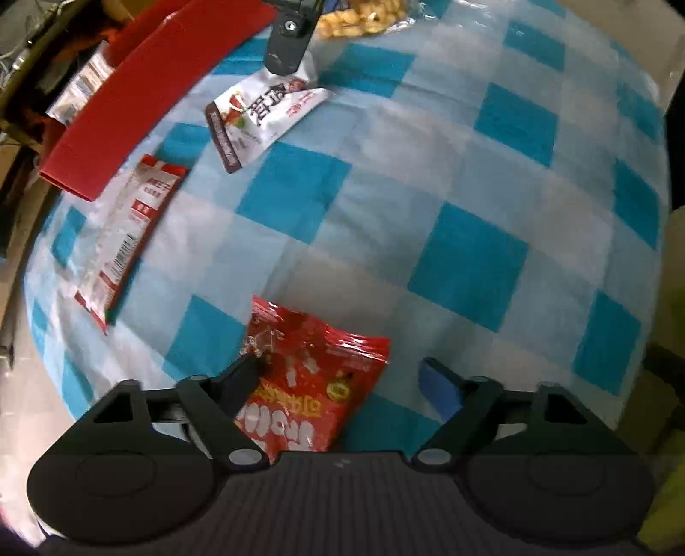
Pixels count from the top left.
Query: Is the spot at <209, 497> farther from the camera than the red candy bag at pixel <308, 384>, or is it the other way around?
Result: the red candy bag at pixel <308, 384>
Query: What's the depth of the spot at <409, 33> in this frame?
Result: 19.0 cm
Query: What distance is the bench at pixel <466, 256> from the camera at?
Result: 15.6 cm
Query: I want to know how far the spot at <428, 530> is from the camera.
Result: 3.9 cm
